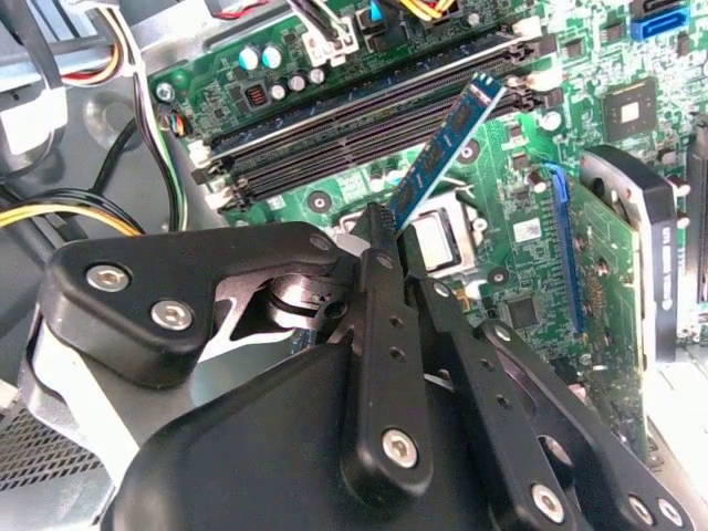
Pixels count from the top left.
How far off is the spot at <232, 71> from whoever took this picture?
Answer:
It's about 19.0 cm away.
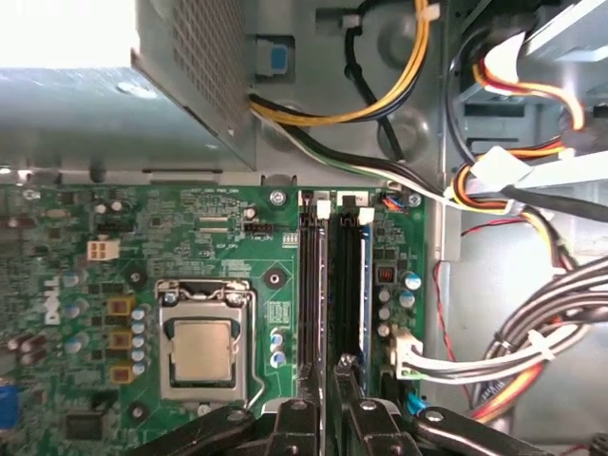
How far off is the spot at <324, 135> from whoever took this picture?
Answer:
It's about 21.1 cm away.
